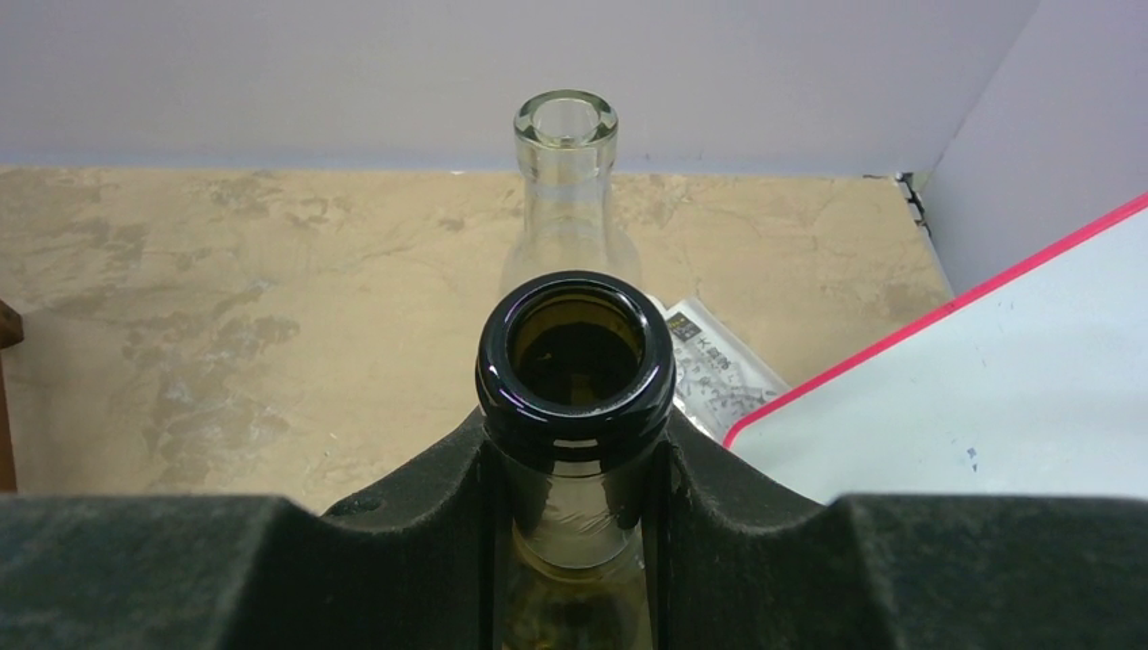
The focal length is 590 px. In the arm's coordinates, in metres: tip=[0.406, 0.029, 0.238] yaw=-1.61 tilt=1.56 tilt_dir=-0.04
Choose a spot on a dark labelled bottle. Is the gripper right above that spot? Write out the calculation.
Dark labelled bottle: at (576, 351)
Going straight down, the gripper lands at: (590, 612)
Offset right in the picture ≈ 0.001 m
Offset up in the picture ≈ -0.015 m, after correcting for the viewing angle (in raw pixels, the point is above the landing spot)
Picture right, in the arm's axes = (cos(yaw), sin(yaw)) = (cos(-1.61), sin(-1.61)) = (-0.039, -0.999)
Picture up, in the arm's axes = (-sin(yaw), cos(yaw)) = (0.999, -0.039)
Move = offset right * picture right + offset up * picture up = 0.001 * (-0.039, -0.999) + (-0.015) * (0.999, -0.039) = (-0.015, 0.000) m
Target = tip + move = (0.406, 0.029) + (-0.015, 0.000) = (0.391, 0.029) m
Length of the move = sqrt((-0.015)^2 + 0.000^2) = 0.015 m
Lined up (within 0.02 m)? 0.015 < 0.02, so yes
